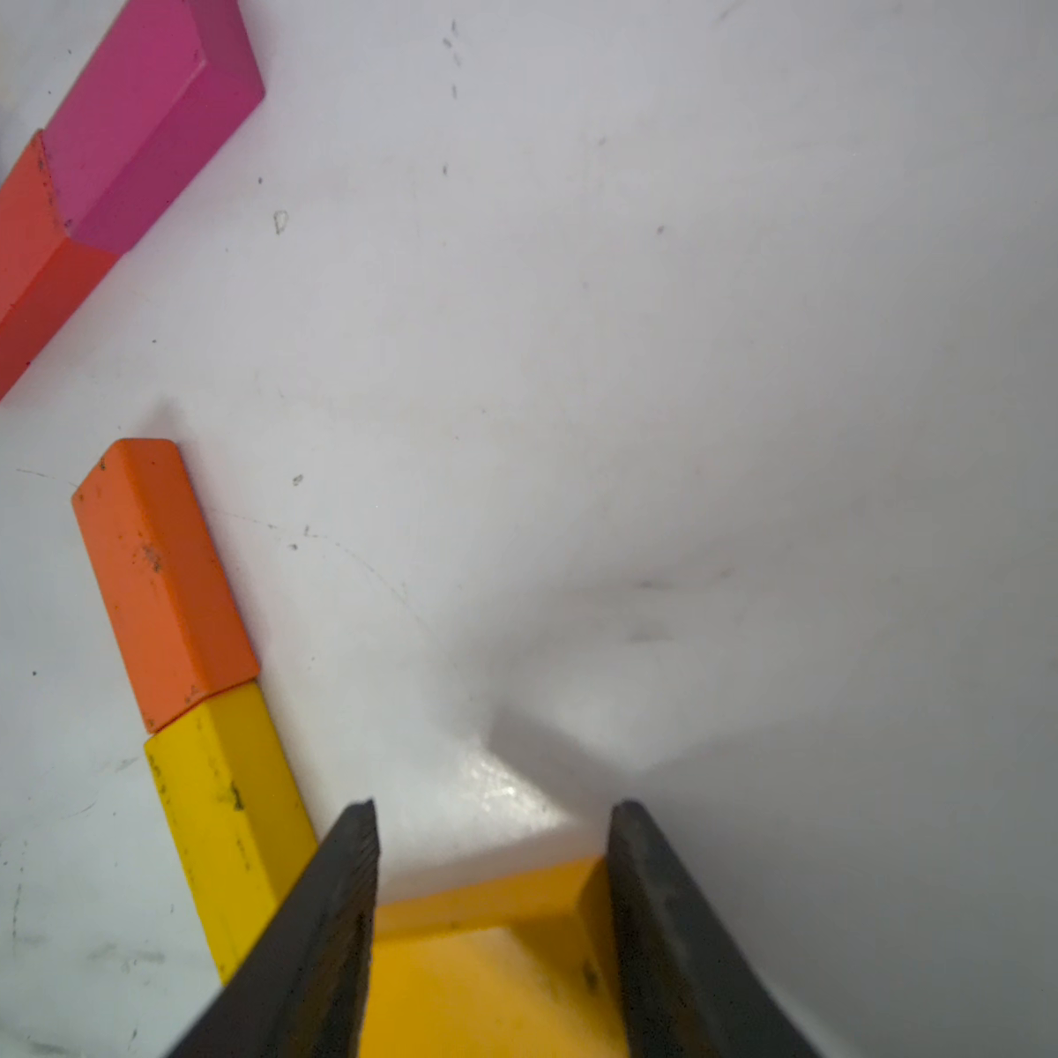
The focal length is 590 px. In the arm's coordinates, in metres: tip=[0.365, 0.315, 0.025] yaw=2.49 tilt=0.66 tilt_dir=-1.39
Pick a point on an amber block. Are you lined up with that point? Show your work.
Amber block: at (488, 971)
Going straight down, the gripper lands at: (526, 809)
Gap right in the image ≈ 0.001 m
Gap up in the image ≈ -0.017 m
Image right, in the arm's axes = (cos(yaw), sin(yaw)) = (cos(2.49), sin(2.49)) = (-0.795, 0.606)
Image up, in the arm's axes = (-sin(yaw), cos(yaw)) = (-0.606, -0.795)
Move = gap right × image right + gap up × image up = 0.001 × (-0.795, 0.606) + (-0.017) × (-0.606, -0.795) = (0.010, 0.014) m
Goal = tip + move = (0.365, 0.315) + (0.010, 0.014) = (0.375, 0.329) m
Length of the move = √(0.010² + 0.014²) = 0.017 m
Lined up (within 0.02 m)? 0.017 < 0.02, so yes
